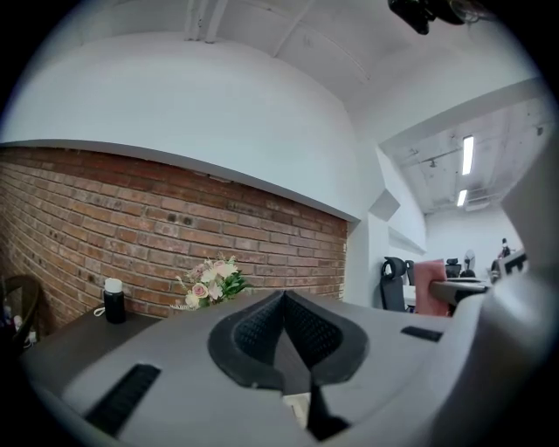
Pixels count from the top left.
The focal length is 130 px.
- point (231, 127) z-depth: 0.514 meters.
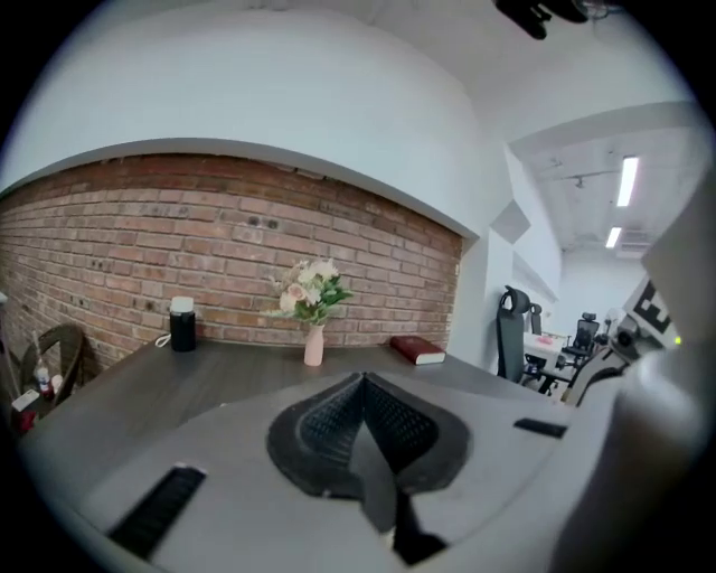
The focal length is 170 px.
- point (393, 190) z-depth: 0.624 meters.
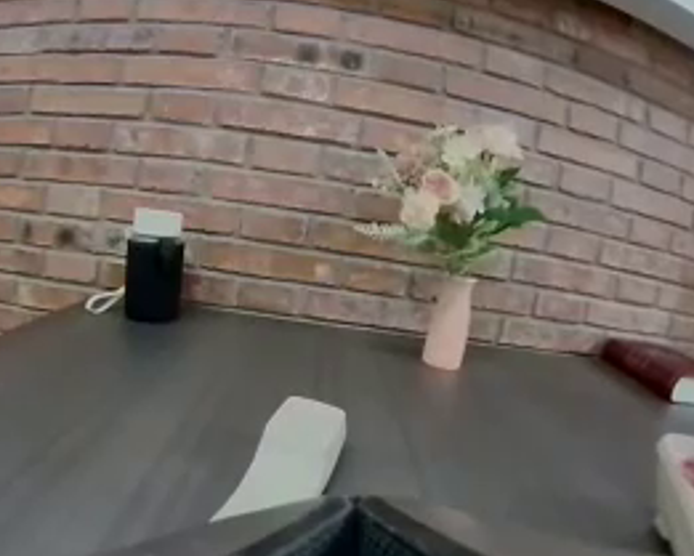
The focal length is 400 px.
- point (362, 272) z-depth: 0.673 meters.
